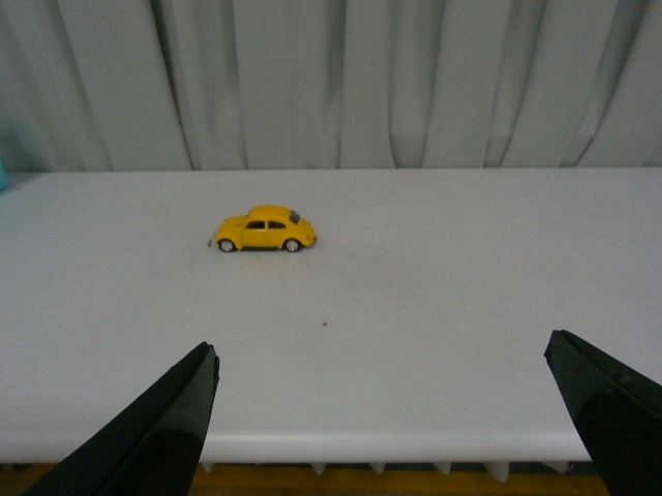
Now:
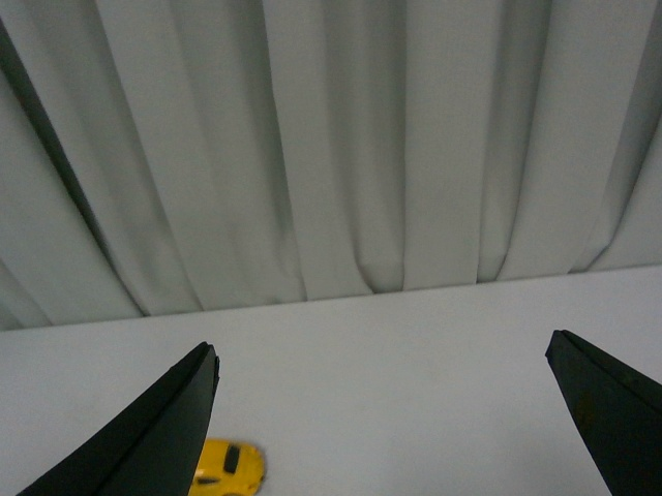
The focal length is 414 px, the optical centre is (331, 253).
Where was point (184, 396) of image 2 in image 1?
on the gripper
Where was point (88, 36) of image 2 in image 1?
out of view
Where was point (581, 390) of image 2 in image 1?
on the gripper
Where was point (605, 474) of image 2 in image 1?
on the gripper
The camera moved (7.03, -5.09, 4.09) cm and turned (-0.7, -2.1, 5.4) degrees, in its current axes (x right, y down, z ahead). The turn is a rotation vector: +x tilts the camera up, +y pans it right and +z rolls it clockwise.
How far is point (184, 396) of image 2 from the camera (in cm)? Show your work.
In image 1: it moves with the camera, so can't triangulate
Depth ≈ 8.2 cm
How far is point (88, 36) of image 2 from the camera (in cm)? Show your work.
In image 1: out of view, so can't triangulate
Depth ≈ 36.1 cm
